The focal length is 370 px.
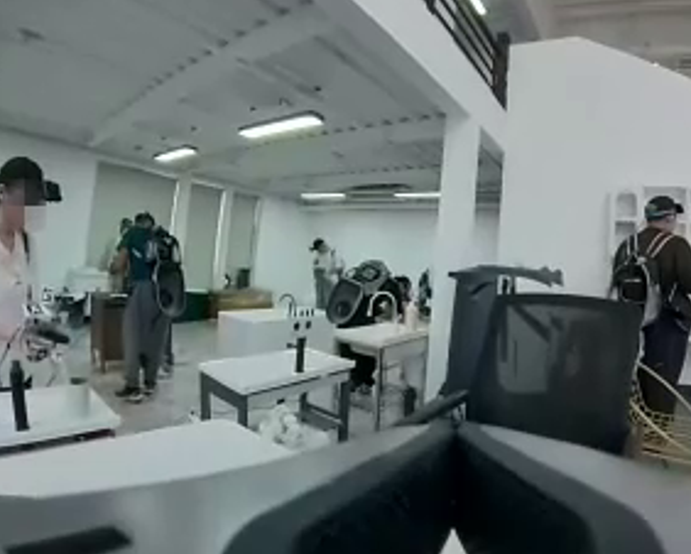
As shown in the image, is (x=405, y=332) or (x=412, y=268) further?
(x=412, y=268)

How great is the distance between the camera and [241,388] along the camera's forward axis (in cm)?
166.2

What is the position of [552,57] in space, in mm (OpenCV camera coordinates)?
(2190, -2478, 3252)

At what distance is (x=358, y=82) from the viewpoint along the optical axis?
3197mm

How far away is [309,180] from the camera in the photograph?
7172mm

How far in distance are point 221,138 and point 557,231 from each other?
15.239 feet

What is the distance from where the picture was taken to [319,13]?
2.08 meters

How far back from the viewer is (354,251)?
25.462ft

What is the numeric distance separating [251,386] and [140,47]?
3.07m

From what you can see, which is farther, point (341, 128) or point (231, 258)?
point (231, 258)

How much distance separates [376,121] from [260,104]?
1.31 metres

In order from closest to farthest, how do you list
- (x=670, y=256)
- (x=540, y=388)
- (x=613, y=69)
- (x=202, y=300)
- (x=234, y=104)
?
(x=540, y=388)
(x=670, y=256)
(x=613, y=69)
(x=234, y=104)
(x=202, y=300)

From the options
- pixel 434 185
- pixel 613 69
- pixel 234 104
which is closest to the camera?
pixel 613 69

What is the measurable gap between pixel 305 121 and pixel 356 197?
367.4 cm

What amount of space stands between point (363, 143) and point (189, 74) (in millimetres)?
2181

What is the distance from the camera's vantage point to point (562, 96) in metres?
3.19

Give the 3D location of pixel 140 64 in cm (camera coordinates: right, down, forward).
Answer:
(-207.0, -193.8, 322.4)

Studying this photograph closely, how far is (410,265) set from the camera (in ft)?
23.02

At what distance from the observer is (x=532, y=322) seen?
1083 mm

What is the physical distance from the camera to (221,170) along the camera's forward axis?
6.91 meters

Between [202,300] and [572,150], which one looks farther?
[202,300]

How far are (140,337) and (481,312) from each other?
127.38 inches

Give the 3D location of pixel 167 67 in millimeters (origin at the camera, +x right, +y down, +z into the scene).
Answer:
(-1789, -1914, 3248)
